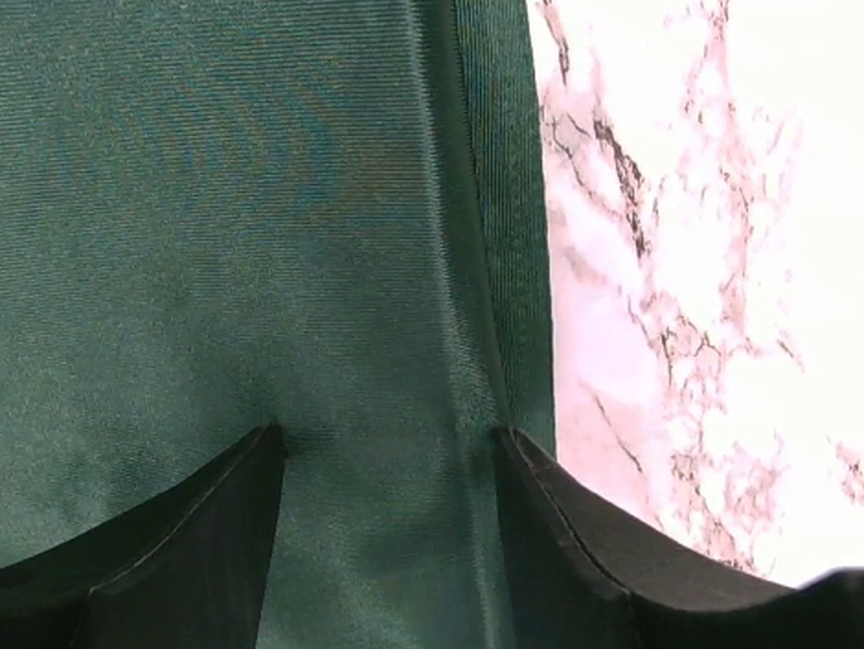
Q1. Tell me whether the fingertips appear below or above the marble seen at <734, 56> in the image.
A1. In the image, the fingertips are below the marble seen at <734, 56>.

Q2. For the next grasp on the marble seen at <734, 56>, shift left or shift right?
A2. For the marble seen at <734, 56>, it's right.

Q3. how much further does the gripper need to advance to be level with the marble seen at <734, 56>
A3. 5.1 centimetres more.

